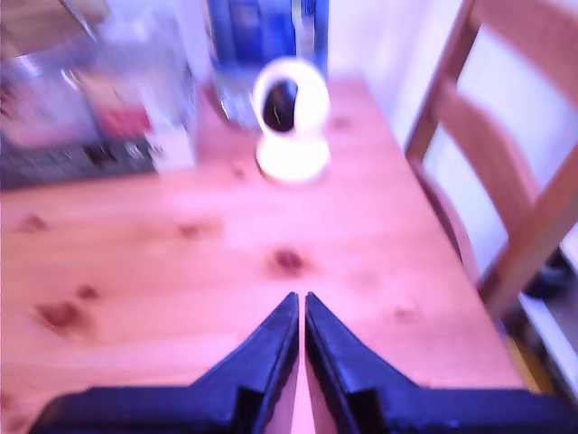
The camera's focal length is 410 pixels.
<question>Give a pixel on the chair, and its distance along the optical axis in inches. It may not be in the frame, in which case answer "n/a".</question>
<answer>506,181, 18.4 in</answer>
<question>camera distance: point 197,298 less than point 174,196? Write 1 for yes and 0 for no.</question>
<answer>1</answer>
